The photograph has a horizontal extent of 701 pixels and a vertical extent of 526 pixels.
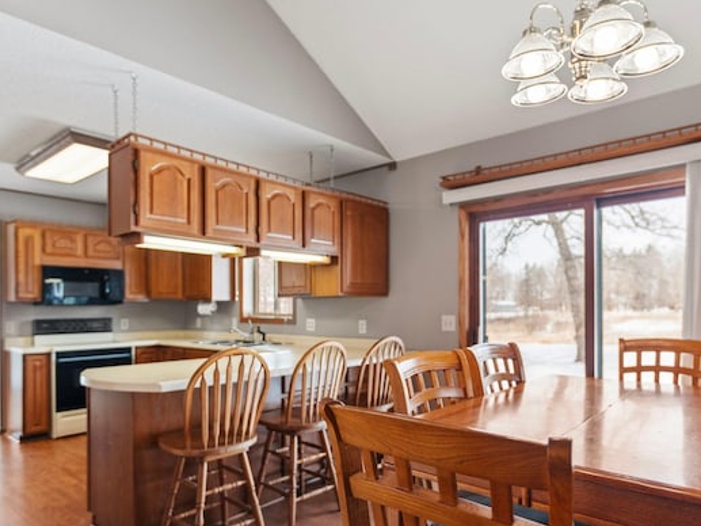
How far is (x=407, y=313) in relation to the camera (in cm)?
387

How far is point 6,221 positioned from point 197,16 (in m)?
3.56

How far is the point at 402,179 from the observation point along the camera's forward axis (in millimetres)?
3964

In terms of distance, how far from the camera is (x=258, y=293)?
5.33 m

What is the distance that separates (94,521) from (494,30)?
3509 millimetres

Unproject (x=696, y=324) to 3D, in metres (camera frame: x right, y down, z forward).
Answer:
(1.78, 0.32, 2.35)

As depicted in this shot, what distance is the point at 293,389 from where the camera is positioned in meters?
2.53

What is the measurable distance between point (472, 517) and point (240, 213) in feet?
8.73

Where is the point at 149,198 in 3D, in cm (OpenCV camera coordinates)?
(-109, -35, 268)

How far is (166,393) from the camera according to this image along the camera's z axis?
8.12 feet

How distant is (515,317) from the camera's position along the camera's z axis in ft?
10.8

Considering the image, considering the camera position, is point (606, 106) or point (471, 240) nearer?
point (606, 106)

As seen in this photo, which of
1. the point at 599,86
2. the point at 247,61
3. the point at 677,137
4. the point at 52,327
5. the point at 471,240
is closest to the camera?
the point at 599,86

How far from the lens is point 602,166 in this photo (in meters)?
2.72

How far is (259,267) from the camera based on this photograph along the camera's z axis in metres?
5.33

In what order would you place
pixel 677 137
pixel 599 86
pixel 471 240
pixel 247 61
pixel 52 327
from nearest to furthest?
pixel 599 86, pixel 677 137, pixel 247 61, pixel 471 240, pixel 52 327

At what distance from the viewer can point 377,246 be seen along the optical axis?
3.99m

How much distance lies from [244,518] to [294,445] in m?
0.47

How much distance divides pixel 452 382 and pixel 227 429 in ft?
3.55

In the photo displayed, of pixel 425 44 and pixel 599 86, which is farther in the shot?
pixel 425 44

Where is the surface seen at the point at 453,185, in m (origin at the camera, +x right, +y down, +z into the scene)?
(0.76, -0.57, 3.45)

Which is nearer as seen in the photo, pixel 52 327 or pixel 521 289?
pixel 521 289

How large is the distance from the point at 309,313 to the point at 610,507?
377 cm
